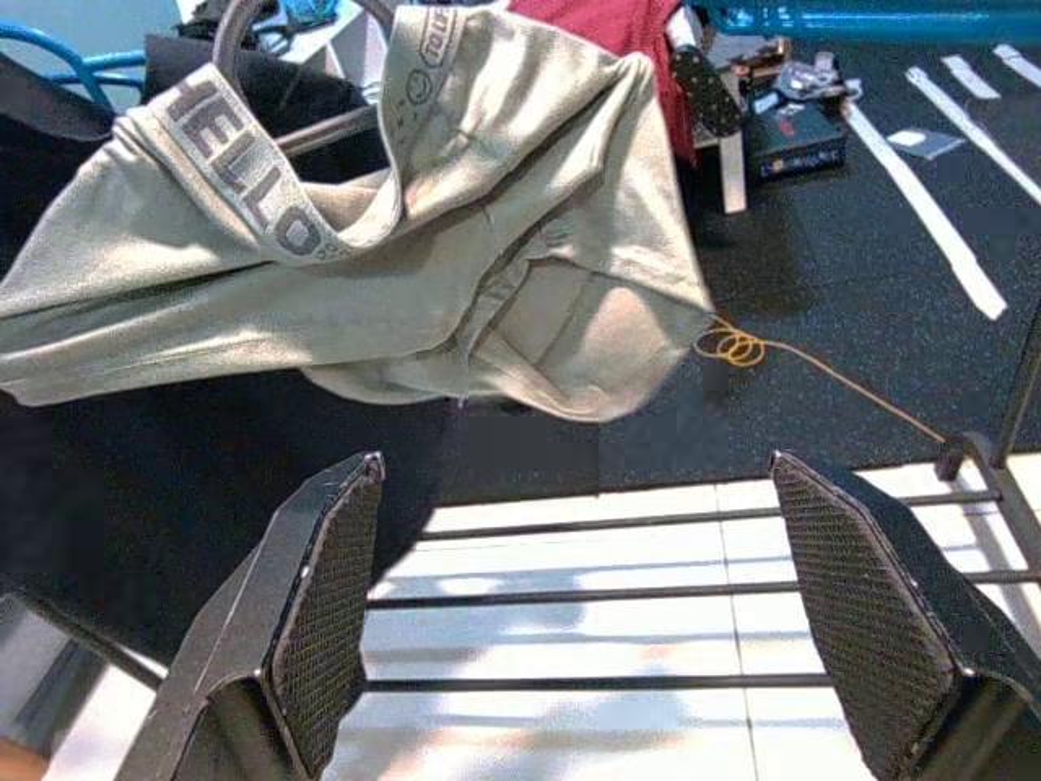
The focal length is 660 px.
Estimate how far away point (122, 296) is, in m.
0.268
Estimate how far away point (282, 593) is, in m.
0.076
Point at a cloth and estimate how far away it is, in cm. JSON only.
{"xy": [514, 261], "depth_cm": 34.2}
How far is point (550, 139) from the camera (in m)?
0.322
